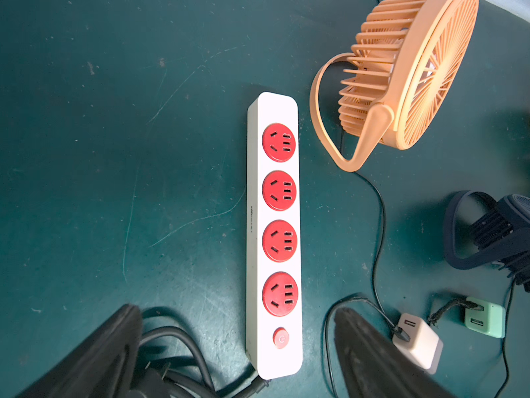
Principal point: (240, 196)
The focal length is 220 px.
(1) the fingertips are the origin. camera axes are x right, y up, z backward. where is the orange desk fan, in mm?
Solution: (132, 159, -73)
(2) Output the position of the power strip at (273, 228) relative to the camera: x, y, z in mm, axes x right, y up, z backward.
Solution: (32, -30, -203)
